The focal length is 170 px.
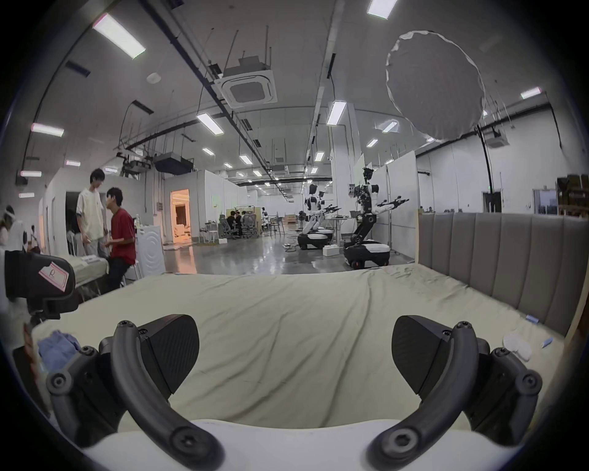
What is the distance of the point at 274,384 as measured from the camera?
0.932 ft

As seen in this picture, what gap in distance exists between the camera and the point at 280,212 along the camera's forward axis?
7308 mm

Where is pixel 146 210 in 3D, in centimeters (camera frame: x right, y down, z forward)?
(-618.4, -108.0, 554.4)

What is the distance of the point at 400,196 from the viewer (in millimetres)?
2277

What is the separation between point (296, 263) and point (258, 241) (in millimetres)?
3107

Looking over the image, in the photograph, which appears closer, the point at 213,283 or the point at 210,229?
the point at 213,283

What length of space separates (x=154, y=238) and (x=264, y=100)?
3.38 meters

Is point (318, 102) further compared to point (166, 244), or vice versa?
point (166, 244)

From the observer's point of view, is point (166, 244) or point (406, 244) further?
point (166, 244)

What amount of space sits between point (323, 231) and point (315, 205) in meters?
0.89

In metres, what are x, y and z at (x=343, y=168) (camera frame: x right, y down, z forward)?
(1.716, -2.380, 5.718)

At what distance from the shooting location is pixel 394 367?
284 millimetres

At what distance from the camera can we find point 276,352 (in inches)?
15.47

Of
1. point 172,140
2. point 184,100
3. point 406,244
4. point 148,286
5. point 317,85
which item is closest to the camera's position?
point 148,286

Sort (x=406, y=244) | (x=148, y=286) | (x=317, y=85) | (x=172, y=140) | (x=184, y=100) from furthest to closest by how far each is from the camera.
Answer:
(x=172, y=140) → (x=317, y=85) → (x=184, y=100) → (x=406, y=244) → (x=148, y=286)

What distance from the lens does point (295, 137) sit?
659.6 cm

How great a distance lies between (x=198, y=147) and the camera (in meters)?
6.07

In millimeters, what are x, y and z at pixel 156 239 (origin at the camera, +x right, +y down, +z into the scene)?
(-2333, 66, 2365)

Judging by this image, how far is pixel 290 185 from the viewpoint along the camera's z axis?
23.584 ft

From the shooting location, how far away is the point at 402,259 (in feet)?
8.74

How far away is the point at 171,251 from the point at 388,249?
5.86 metres

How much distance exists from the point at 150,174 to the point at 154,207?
144.6 cm

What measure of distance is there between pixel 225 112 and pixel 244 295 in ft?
15.32
